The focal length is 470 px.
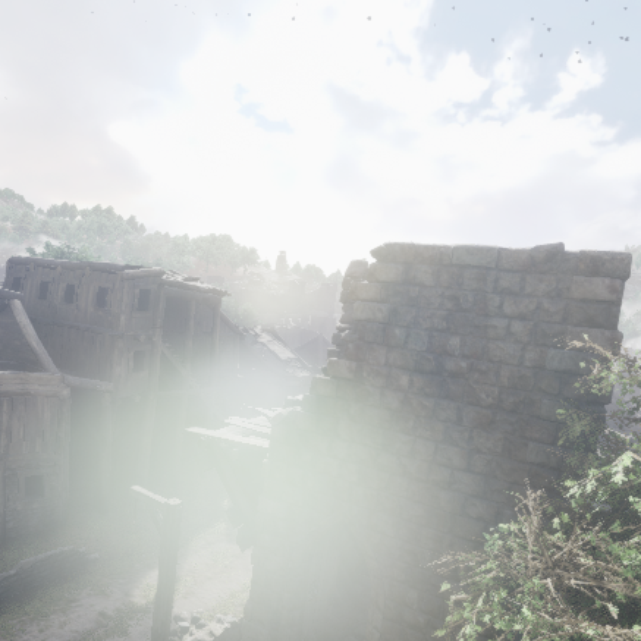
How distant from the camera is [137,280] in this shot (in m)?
20.4

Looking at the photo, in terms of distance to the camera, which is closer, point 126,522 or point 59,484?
point 59,484

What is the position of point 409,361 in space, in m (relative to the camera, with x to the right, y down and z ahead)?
(1.71, 0.83, 9.42)

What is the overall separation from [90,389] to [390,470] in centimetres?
1359

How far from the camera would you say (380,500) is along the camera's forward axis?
9500 millimetres

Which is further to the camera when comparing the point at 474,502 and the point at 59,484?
the point at 59,484

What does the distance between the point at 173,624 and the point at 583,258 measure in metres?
13.5

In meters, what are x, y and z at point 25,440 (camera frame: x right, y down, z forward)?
(-10.58, 4.34, 15.61)

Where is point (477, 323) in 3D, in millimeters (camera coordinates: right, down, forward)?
(2842, 80, 9036)

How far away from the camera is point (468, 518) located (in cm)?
895

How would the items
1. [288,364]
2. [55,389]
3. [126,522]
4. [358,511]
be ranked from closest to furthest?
[358,511] < [55,389] < [126,522] < [288,364]

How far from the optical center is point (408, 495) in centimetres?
932

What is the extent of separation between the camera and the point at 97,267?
2032 cm

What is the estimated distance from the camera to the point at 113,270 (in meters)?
20.0

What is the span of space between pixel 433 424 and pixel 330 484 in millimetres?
2509

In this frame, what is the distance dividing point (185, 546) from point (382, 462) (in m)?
11.8

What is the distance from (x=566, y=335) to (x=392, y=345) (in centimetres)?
294

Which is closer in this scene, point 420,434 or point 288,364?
point 420,434

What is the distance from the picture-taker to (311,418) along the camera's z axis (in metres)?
10.0

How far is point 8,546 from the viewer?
14867mm

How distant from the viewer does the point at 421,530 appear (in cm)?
922

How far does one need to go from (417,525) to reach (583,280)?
5333 mm

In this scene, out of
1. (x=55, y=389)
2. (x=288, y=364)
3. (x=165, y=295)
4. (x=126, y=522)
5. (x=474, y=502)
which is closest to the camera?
(x=474, y=502)
